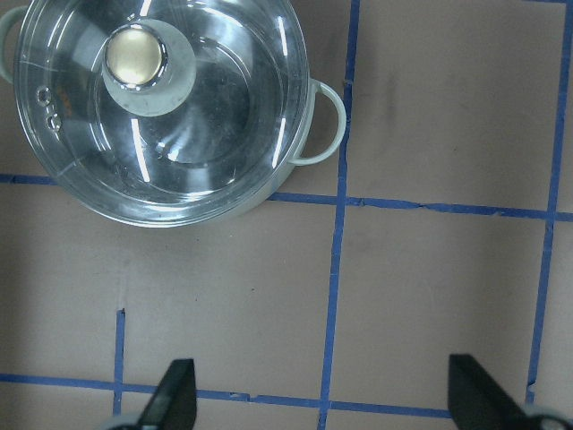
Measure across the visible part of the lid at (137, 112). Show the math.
True size ≈ 23.4 cm
Edge pixels: (20, 112), (304, 112)
Size in pixels = 304 - 20 = 284 px
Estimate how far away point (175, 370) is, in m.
0.137
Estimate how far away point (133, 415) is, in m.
0.497
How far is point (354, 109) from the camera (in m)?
0.467
